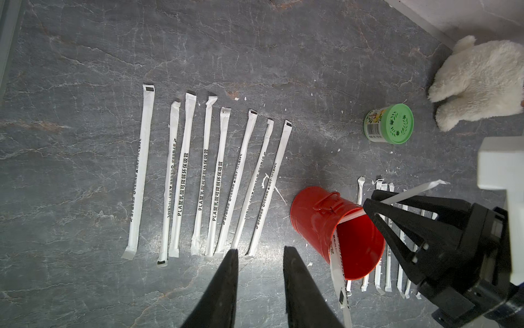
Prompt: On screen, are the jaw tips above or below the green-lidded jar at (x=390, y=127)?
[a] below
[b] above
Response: [a]

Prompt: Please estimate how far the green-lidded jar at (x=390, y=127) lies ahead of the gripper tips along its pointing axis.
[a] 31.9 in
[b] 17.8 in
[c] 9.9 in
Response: [c]

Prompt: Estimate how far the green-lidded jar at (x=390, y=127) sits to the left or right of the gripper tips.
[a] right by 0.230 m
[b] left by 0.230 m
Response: [a]

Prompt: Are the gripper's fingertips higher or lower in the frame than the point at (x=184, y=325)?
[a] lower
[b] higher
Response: [b]

